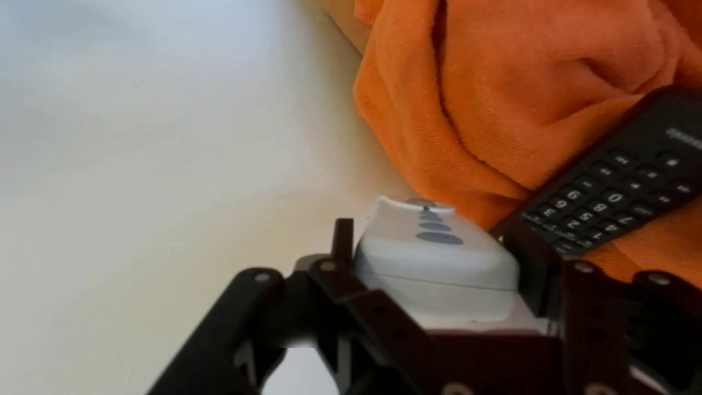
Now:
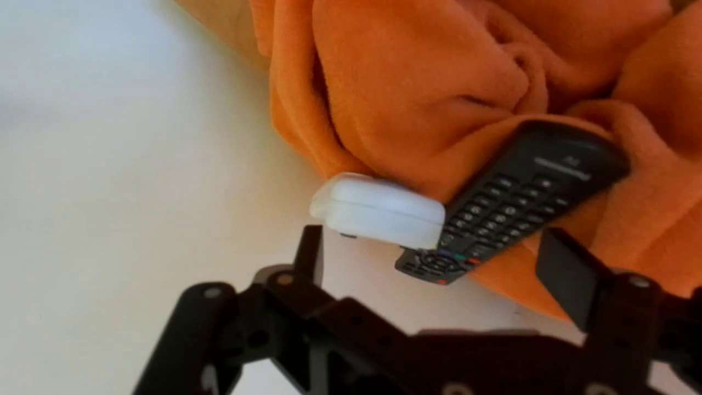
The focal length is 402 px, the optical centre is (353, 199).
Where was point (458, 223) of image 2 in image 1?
[547, 211]
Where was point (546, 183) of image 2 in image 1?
[672, 162]
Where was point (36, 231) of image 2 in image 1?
[106, 143]
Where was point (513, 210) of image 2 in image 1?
[619, 198]
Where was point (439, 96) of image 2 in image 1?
[574, 54]
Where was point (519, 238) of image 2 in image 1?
[612, 237]
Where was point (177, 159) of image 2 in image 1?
[250, 108]
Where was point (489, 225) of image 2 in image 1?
[583, 216]
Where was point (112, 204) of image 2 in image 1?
[181, 135]
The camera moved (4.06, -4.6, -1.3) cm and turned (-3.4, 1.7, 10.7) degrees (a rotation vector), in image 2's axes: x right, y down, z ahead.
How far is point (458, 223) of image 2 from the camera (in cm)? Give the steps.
Same point in image 1: (547, 211)
Lens distortion: small
Corrected for the turn = (547, 211) rotated by (3.4, -1.7, -10.7) degrees = (530, 153)
Shift in x = 530 - 458 = 72 px
Pixels from centre = 530 - 353 = 177 px
Depth = (focal length × move right - pixels from centre × move ahead) / shift = (402 × 4.06 - 177 × (-1.3)) / 72 = (1632.12 - (-230.1)) / 72 = 1862.22 / 72 = 25.9 cm
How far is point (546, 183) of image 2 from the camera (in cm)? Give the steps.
Same point in image 1: (672, 162)
Lens distortion: small
Corrected for the turn = (672, 162) rotated by (3.4, -1.7, -10.7) degrees = (642, 82)
Shift in y = 82 - 183 = -101 px
Pixels from centre = 82 - 199 = -117 px
Depth = (focal length × move down - pixels from centre × move ahead) / shift = (402 × (-4.6) - (-117) × (-1.3)) / (-101) = (-1849.2 - 152.1) / (-101) = -2001.3 / (-101) = 19.8 cm
